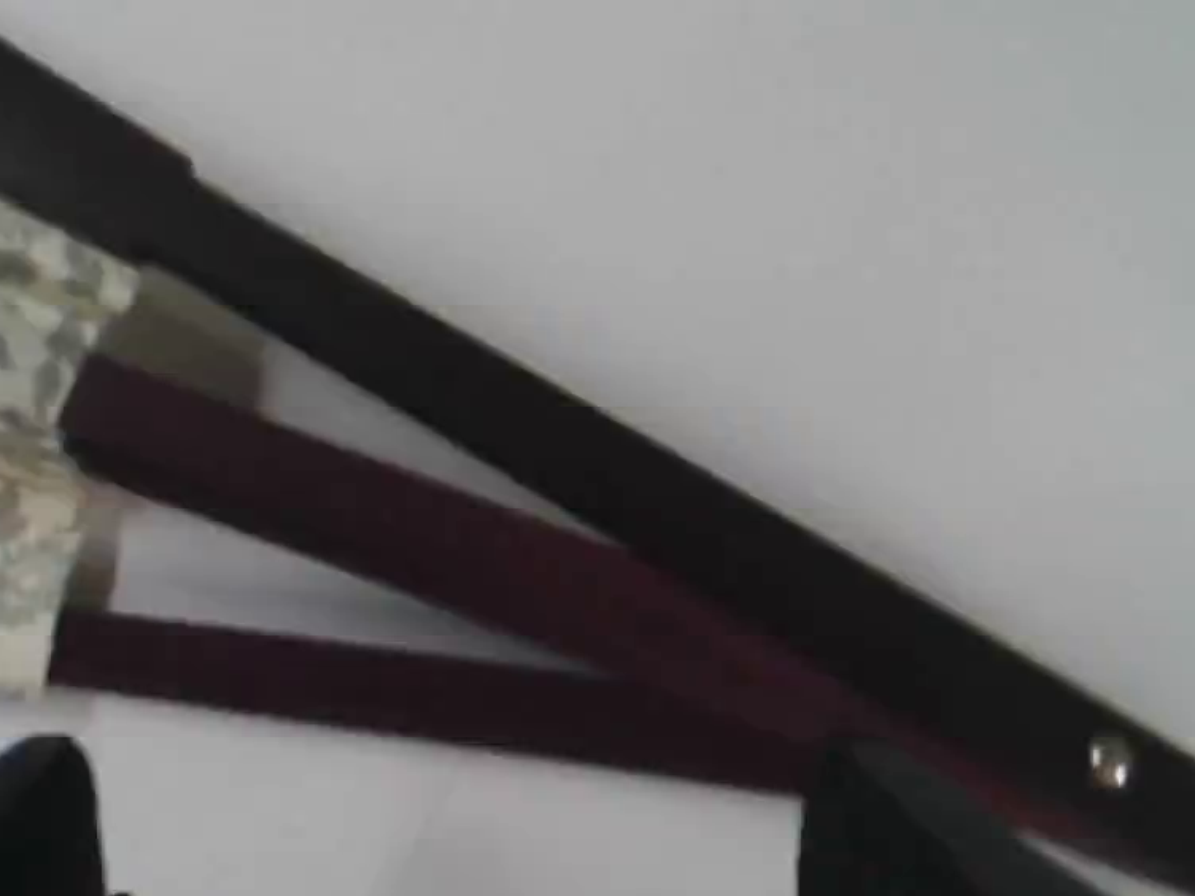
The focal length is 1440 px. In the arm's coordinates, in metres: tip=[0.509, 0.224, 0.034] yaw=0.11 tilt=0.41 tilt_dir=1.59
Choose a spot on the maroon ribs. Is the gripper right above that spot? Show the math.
Maroon ribs: at (434, 556)
Where the gripper would land: (429, 763)
Error right in the picture ~ 0.000 m
Error up in the picture ~ 0.024 m
Picture right, in the arm's axes = (cos(yaw), sin(yaw)) = (cos(0.11), sin(0.11)) = (0.994, 0.110)
Picture up, in the arm's axes = (-sin(yaw), cos(yaw)) = (-0.110, 0.994)
Move = error right * picture right + error up * picture up = 0.000 * (0.994, 0.110) + 0.024 * (-0.110, 0.994) = (-0.003, 0.024) m
Goal = tip + move = (0.509, 0.224) + (-0.003, 0.024) = (0.506, 0.248) m
Distance to move = sqrt((-0.003)**2 + 0.024**2) = 0.024 m
Lined up (within 0.02 m)? 0.024 >= 0.02, so no
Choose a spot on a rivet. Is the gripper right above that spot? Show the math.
Rivet: at (1111, 761)
Where the gripper would land: (429, 763)
Error right in the picture ~ 0.069 m
Error up in the picture ~ 0.004 m
Picture right, in the arm's axes = (cos(yaw), sin(yaw)) = (cos(0.11), sin(0.11)) = (0.994, 0.110)
Picture up, in the arm's axes = (-sin(yaw), cos(yaw)) = (-0.110, 0.994)
Move = error right * picture right + error up * picture up = 0.069 * (0.994, 0.110) + 0.004 * (-0.110, 0.994) = (0.068, 0.012) m
Goal = tip + move = (0.509, 0.224) + (0.068, 0.012) = (0.577, 0.236) m
Distance to move = sqrt(0.068**2 + 0.012**2) = 0.069 m
Lined up (within 0.02 m)? 0.069 >= 0.02, so no
